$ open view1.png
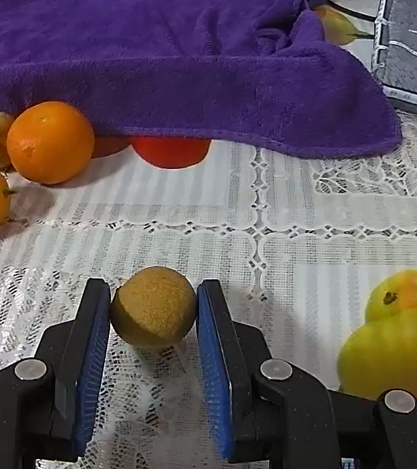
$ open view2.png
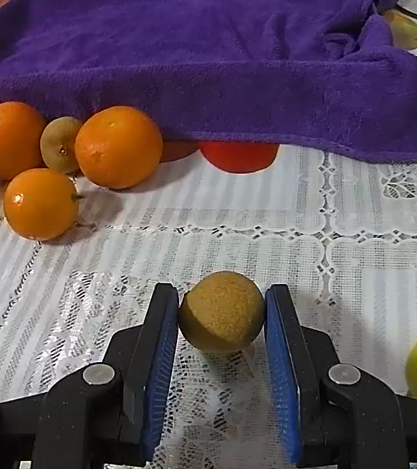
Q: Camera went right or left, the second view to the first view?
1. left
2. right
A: 2.
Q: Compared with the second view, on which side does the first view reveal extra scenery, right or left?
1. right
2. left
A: 1.
